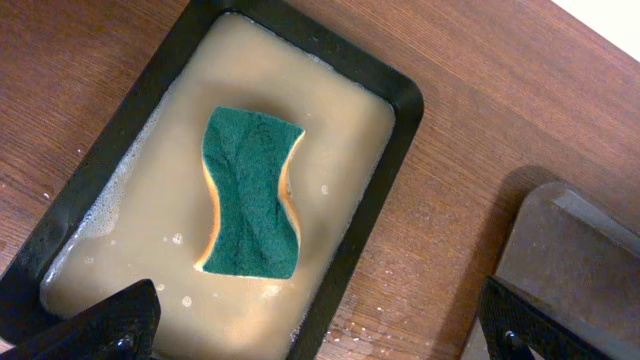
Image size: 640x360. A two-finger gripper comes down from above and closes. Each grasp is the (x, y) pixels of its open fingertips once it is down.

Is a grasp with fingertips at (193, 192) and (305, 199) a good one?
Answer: Yes

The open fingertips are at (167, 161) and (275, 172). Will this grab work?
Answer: No

